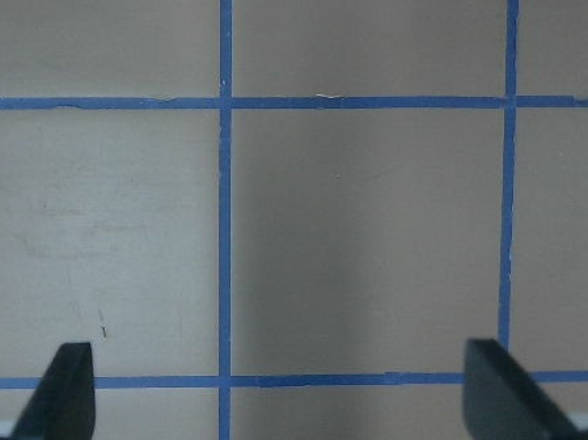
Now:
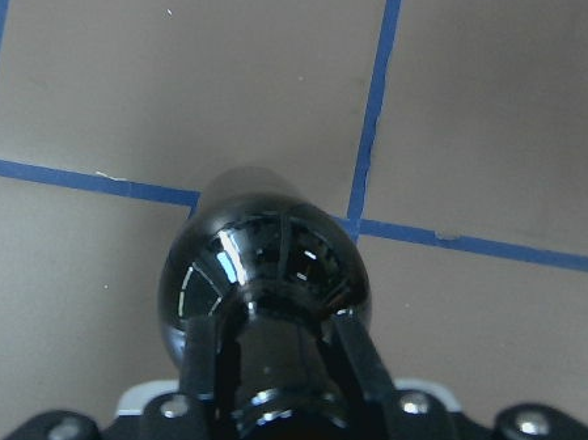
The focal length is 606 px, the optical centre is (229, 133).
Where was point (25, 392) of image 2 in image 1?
[293, 259]
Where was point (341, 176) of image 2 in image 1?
[496, 65]
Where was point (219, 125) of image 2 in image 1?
[399, 44]
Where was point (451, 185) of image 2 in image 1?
[580, 58]
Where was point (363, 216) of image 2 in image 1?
[517, 93]
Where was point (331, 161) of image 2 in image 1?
[487, 56]
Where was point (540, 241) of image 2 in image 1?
out of view
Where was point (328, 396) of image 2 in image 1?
on the gripper
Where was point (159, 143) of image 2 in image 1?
[358, 65]
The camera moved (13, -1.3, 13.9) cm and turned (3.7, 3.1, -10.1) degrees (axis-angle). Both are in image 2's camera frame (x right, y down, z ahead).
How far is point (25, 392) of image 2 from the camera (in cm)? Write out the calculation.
Same point in image 1: (293, 259)
Lens distortion: small
Without the rotation = (293, 259) rotated by (-3.7, -3.1, 10.1) degrees = (234, 306)
Shift in x = 234 - 25 = 209 px
Pixels from centre = 234 - 229 = 5 px
Depth = (focal length · move right - pixels from centre · move ahead) / shift = (606 · 13 - 5 · 13.9) / 209 = (7878 - 69.5) / 209 = 7808.5 / 209 = 37.4 cm
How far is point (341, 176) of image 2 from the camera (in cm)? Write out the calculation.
Same point in image 1: (496, 65)
Lens distortion: small
Without the rotation = (496, 65) rotated by (-3.7, -3.1, 10.1) degrees = (461, 149)
Shift in x = 461 - 341 = 120 px
Pixels from centre = 461 - 229 = 232 px
Depth = (focal length · move right - pixels from centre · move ahead) / shift = (606 · 13 - 232 · 13.9) / 120 = (7878 - 3224.8) / 120 = 4653.2 / 120 = 38.8 cm
